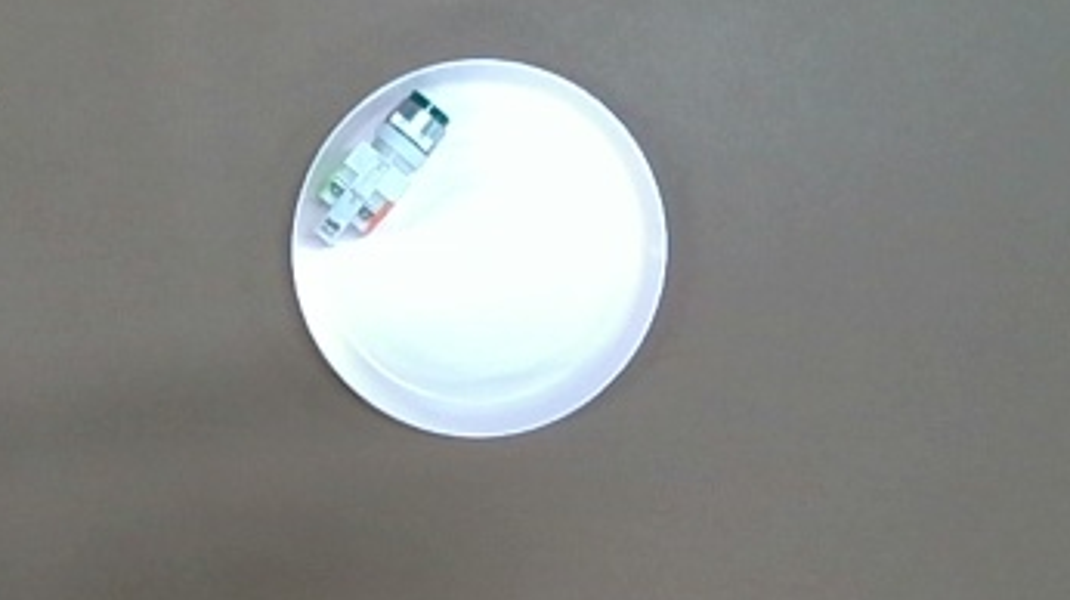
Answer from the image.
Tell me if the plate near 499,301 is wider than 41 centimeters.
no
